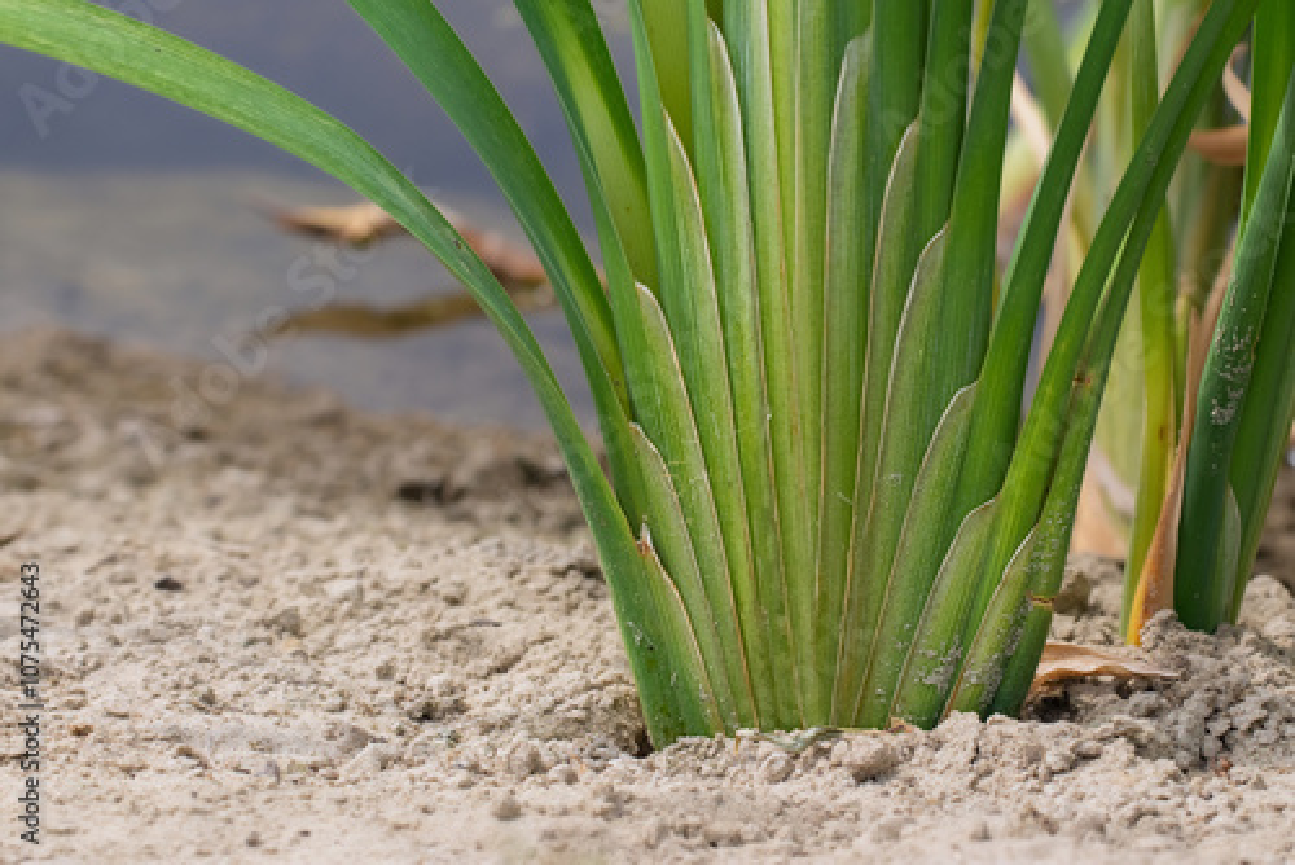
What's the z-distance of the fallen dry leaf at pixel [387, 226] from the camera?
87.9 cm

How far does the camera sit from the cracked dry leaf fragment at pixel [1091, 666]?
46.2 cm

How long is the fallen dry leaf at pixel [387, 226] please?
11.6 cm

